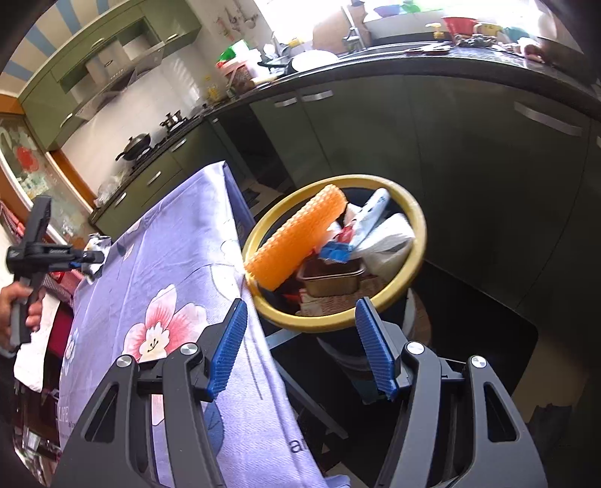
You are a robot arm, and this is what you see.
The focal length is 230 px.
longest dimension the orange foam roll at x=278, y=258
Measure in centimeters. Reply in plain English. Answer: Taking its longest dimension, the orange foam roll at x=278, y=258 measures about 13.8 centimeters.
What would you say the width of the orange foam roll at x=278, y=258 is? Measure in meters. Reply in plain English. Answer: The width across the orange foam roll at x=278, y=258 works out to 0.042 meters.
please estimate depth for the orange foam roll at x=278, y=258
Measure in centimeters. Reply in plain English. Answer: Measured from the camera, the orange foam roll at x=278, y=258 is 25.1 centimeters away.
